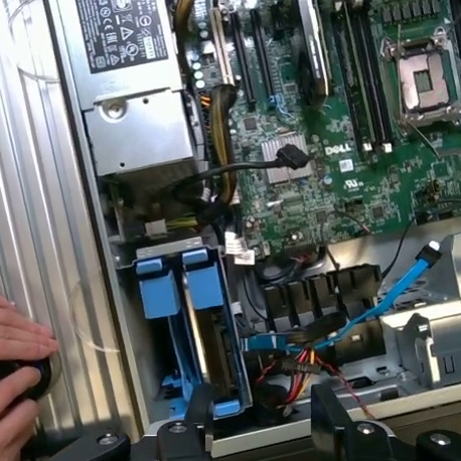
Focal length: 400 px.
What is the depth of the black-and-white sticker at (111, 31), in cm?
25.6
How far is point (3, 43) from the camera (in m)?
0.415
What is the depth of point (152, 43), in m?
0.251
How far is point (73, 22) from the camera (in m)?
0.248
